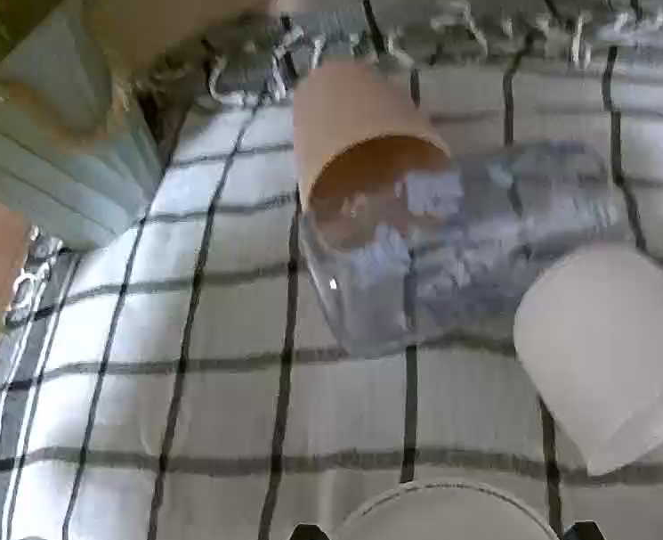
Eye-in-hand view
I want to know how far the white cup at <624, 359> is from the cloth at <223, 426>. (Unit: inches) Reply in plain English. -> Just about 7.1 in.
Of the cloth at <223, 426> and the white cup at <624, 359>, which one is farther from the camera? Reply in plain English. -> Farther: the cloth
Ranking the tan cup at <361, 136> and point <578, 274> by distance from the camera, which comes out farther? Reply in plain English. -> The tan cup at <361, 136>.
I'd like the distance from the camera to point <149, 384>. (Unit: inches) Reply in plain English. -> I'd estimate 11.1 in.
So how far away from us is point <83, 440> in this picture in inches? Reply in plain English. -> 10.9 in from the camera.
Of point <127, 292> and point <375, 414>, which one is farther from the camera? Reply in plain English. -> It's point <127, 292>.
